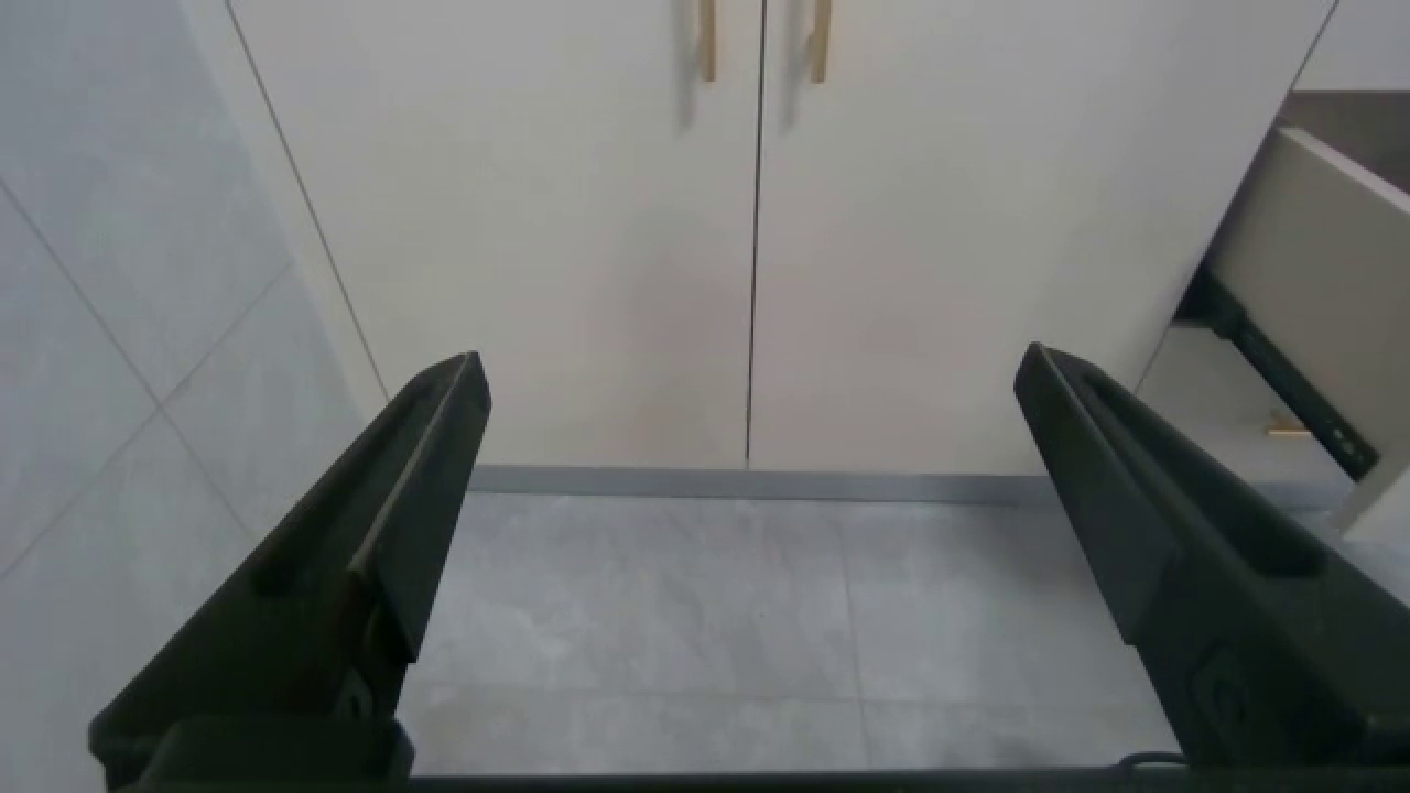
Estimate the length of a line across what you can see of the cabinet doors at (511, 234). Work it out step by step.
True size ≈ 39.2 cm
Endpoints: (324, 234), (752, 234)
Size in the image = 752 - 324 = 428 px
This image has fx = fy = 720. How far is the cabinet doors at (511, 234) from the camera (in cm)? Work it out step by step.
Distance from the camera = focal length * true size / size in the image = 720 * 39.2 / 428 = 65.9 cm
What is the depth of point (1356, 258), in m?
0.508
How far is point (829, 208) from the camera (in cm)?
62.2
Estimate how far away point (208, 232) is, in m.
0.549
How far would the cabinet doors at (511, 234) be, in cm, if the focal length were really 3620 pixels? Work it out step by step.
Distance from the camera = focal length * true size / size in the image = 3620 * 39.2 / 428 = 331.6 cm
